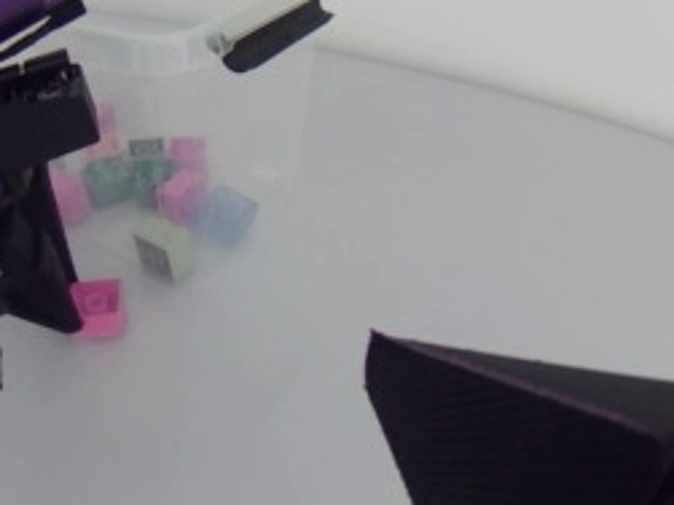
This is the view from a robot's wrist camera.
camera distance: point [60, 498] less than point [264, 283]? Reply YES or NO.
YES

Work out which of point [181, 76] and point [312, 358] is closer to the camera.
Point [181, 76]

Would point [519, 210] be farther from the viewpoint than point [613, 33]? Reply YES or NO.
NO

